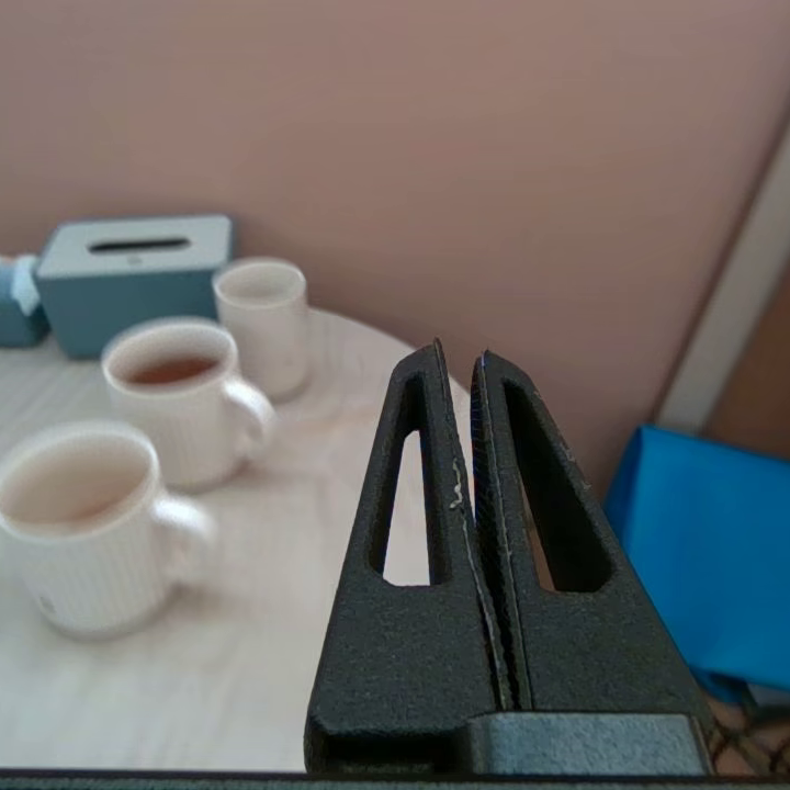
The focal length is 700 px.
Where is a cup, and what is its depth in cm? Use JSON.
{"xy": [108, 535], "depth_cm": 38.7}
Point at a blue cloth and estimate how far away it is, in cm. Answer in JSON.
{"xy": [762, 539], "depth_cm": 74.8}
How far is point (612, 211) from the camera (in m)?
0.72
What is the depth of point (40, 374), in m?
0.66
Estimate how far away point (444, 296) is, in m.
0.80
